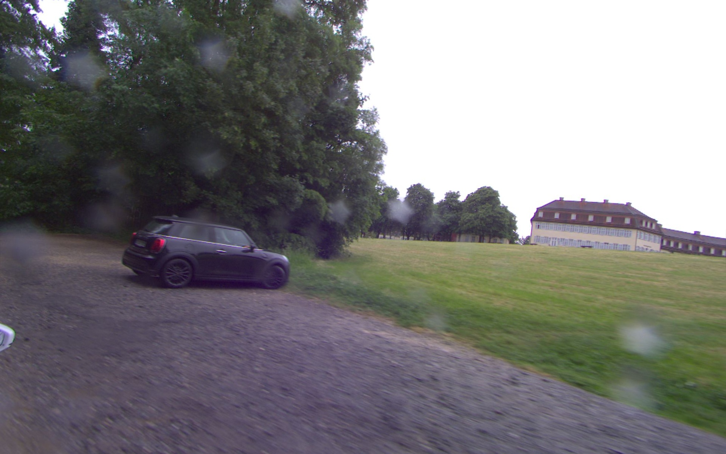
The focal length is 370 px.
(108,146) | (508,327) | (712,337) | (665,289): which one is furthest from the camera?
(665,289)

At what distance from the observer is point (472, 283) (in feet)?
45.8

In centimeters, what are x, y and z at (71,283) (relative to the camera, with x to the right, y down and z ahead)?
(-551, 83, 701)

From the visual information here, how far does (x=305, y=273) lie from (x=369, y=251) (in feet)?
62.4

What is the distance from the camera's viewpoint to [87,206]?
60.2ft

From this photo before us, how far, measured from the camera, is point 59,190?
15814mm

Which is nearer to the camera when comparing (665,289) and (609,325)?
(609,325)

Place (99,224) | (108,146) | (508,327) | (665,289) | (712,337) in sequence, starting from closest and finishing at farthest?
1. (508,327)
2. (712,337)
3. (108,146)
4. (665,289)
5. (99,224)

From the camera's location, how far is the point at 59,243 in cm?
1260

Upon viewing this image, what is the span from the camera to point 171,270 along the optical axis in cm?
763

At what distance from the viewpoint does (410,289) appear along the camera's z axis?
10.9m

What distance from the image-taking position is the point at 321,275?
1109cm

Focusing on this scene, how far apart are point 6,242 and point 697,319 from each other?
20.5 meters

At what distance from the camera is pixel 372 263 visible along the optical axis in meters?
19.9

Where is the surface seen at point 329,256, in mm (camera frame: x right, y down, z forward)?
(-1926, 1021, 20351)

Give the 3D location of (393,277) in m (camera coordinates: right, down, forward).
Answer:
(1.04, 1.39, 13.36)

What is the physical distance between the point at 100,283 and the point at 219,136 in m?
7.03

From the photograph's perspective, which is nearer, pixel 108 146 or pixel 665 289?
pixel 108 146

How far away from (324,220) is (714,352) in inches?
648

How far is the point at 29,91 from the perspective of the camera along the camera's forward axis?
15.3 m

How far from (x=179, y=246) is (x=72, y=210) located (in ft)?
37.0

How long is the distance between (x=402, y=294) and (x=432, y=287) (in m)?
2.14

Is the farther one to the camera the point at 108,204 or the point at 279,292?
the point at 108,204
